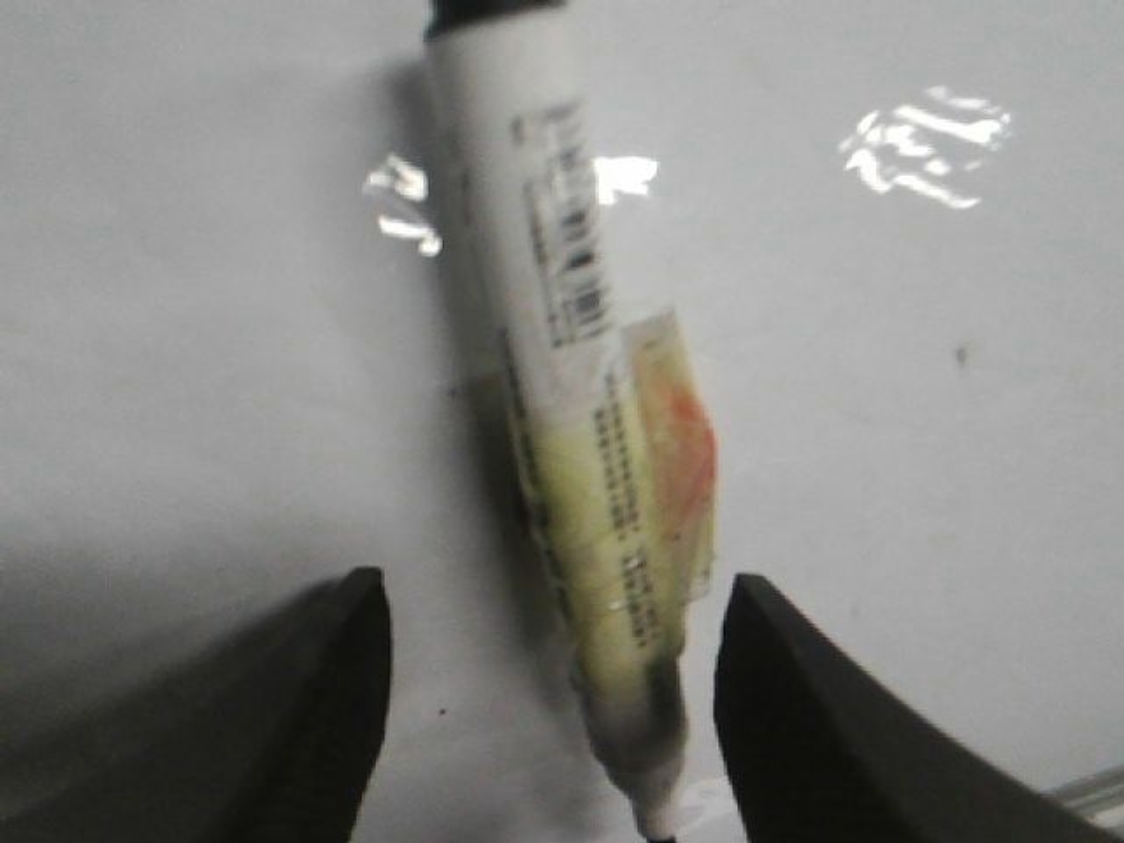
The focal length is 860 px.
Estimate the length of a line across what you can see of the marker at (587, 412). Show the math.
Physical size ≈ 1.6 cm
Opposite edges: (512, 428), (637, 402)
Size in pixels = sqrt((637 - 512)^2 + (428 - 402)^2) = 128 px
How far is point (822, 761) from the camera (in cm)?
8.0
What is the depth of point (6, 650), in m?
0.116
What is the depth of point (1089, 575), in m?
0.162
